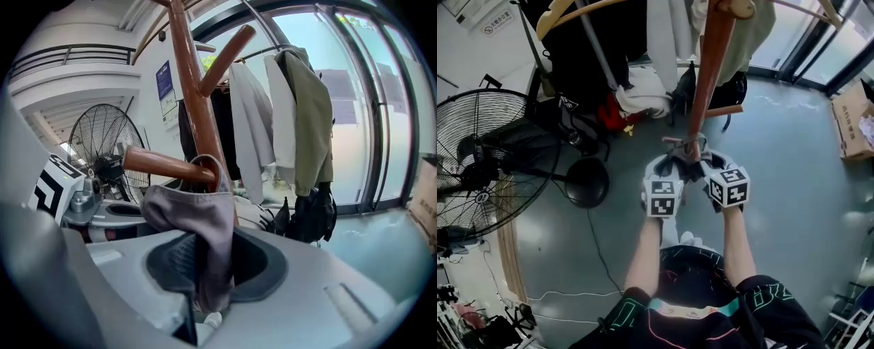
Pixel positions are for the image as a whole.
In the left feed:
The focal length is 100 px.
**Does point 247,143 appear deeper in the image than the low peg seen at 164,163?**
Yes.

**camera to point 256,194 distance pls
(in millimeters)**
497 mm.

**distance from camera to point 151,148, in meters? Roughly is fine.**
1.43 m.

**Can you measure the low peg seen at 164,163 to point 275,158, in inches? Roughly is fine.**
17 in.

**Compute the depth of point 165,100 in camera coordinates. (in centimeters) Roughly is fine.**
93 cm.

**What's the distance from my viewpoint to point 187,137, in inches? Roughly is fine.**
23 in.

